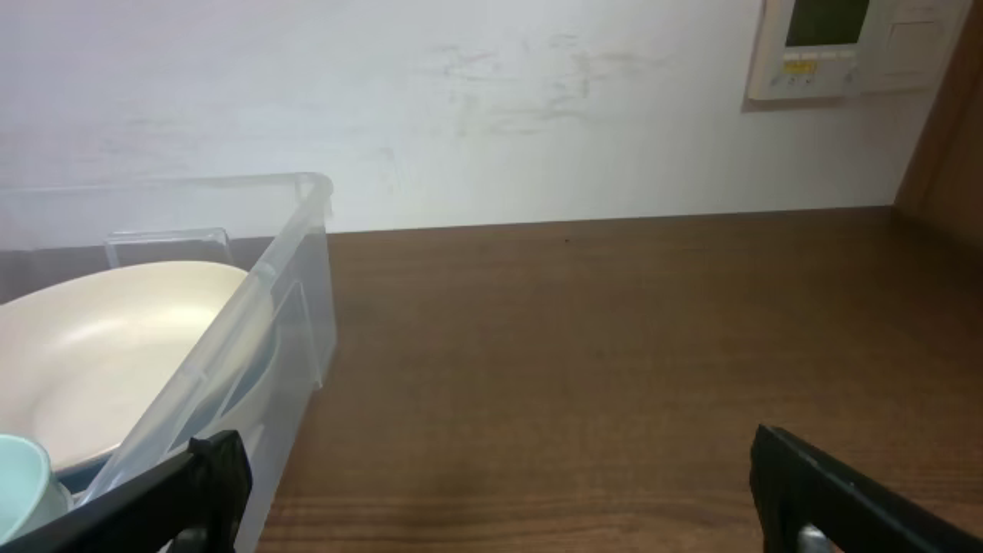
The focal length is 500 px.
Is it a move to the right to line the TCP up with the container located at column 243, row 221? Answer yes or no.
no
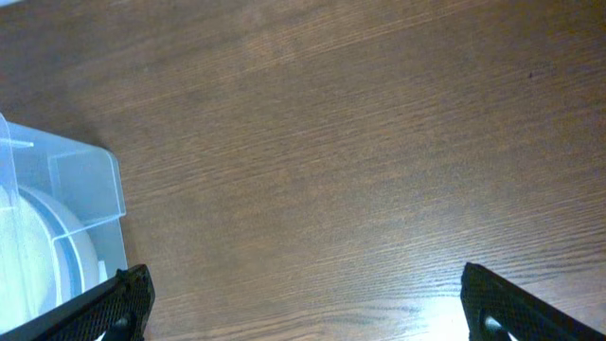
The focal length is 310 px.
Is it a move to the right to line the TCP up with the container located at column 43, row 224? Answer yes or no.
no
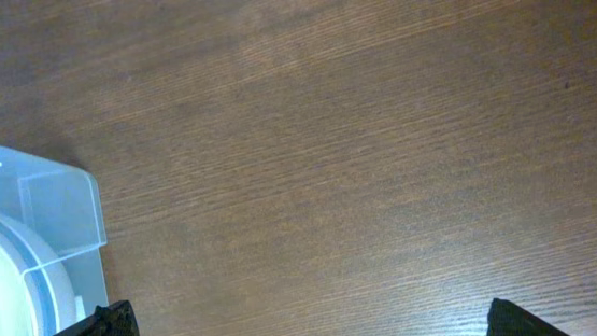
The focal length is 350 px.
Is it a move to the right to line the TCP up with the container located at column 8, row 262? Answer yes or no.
no
